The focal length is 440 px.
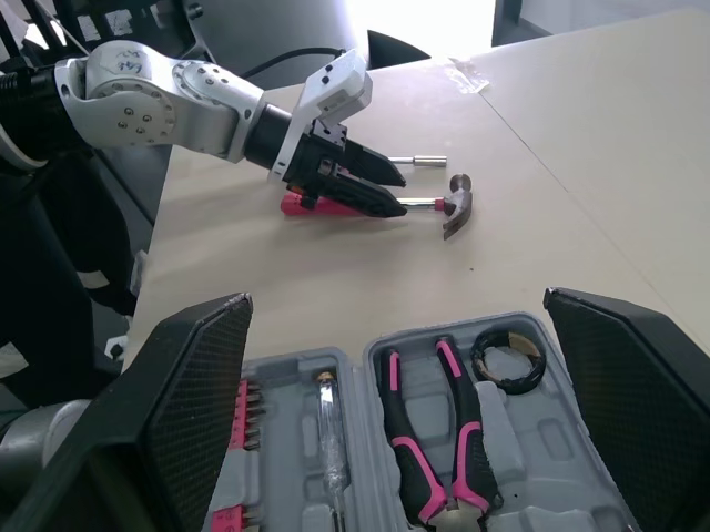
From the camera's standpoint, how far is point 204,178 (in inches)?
19.16

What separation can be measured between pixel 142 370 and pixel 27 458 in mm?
378

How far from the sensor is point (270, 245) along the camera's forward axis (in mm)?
392

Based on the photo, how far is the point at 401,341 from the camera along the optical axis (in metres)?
0.286

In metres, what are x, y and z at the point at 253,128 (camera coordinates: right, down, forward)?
(-0.081, -0.107, 0.337)

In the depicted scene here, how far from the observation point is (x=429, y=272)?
35.0 centimetres

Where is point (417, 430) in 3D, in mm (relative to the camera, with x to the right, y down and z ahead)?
(34, 95, 249)

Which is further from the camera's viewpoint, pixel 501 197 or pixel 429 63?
pixel 429 63

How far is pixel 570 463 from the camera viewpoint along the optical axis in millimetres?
228

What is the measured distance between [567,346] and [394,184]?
13.28 inches

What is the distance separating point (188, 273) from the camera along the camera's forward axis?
38.1cm

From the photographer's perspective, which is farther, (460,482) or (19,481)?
(19,481)

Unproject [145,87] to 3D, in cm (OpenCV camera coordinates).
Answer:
(-14.3, -12.1, 29.2)

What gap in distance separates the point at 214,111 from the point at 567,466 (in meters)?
0.322

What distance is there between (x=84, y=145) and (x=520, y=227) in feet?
1.155

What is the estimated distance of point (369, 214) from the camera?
1.257 ft

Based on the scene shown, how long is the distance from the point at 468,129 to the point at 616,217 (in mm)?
194

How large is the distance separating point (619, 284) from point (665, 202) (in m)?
0.118

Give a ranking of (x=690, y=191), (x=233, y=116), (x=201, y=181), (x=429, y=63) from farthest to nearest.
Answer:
(x=429, y=63) → (x=201, y=181) → (x=690, y=191) → (x=233, y=116)

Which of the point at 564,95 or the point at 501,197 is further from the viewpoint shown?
the point at 564,95

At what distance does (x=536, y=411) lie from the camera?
251 millimetres

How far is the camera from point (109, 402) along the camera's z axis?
2.31 inches

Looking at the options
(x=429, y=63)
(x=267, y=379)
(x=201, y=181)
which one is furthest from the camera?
(x=429, y=63)
